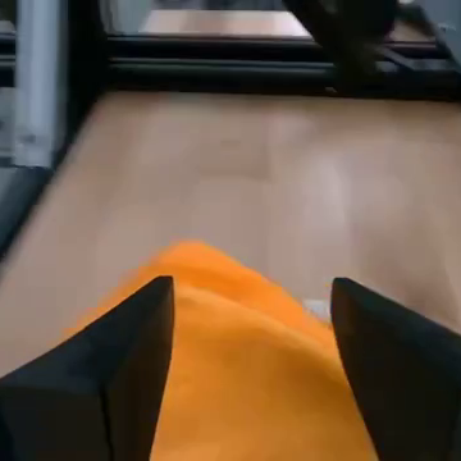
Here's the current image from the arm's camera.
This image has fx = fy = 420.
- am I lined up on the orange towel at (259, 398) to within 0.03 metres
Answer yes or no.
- No.
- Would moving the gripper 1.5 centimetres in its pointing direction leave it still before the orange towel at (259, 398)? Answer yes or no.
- Yes.
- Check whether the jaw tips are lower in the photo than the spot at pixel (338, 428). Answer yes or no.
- No.
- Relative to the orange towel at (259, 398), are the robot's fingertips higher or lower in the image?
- Higher.
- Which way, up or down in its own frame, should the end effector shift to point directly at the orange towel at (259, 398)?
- Down.
